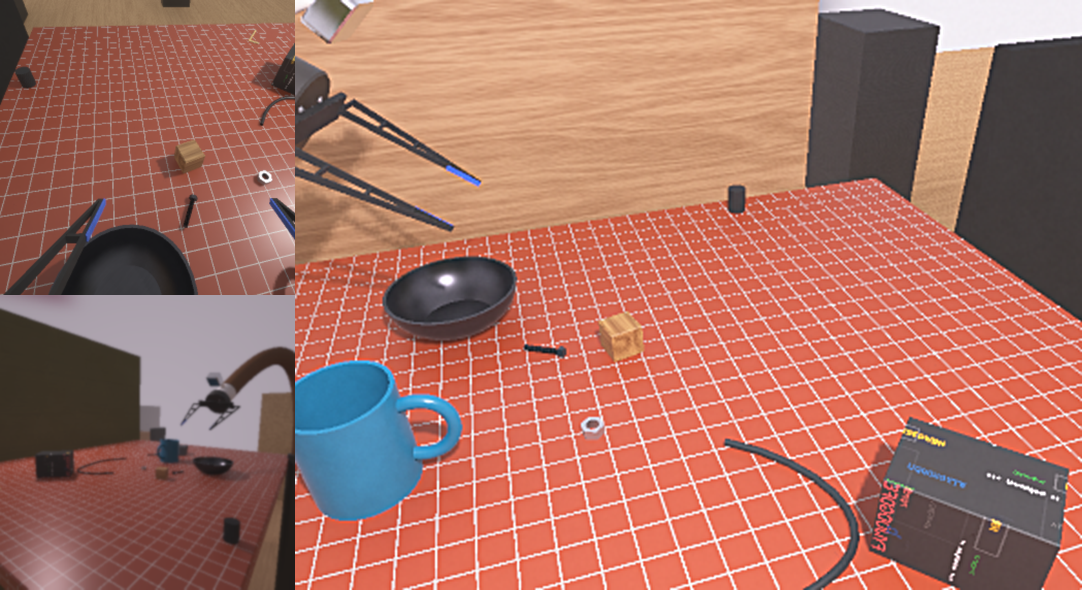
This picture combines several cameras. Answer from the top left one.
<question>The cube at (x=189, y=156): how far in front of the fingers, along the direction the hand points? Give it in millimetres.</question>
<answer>about 151 mm</answer>
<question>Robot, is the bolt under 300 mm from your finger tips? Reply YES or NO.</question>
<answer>YES</answer>
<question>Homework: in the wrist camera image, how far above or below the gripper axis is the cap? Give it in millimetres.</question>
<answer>60 mm up</answer>
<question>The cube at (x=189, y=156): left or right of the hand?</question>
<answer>right</answer>
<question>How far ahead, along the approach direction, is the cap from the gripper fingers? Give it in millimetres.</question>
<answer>about 266 mm</answer>
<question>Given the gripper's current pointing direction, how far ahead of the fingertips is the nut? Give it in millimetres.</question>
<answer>about 151 mm</answer>
